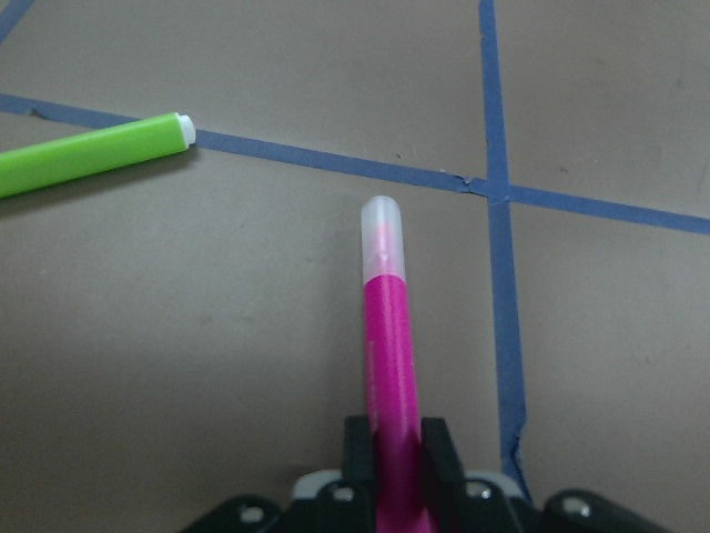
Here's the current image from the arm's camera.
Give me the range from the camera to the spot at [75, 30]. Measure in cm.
roughly 25.1cm
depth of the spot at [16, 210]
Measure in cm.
roughly 19.3cm
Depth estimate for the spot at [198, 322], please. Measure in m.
roughly 0.180m
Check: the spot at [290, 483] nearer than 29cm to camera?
yes
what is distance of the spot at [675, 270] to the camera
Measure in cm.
roughly 22.3cm
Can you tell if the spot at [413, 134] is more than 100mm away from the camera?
yes
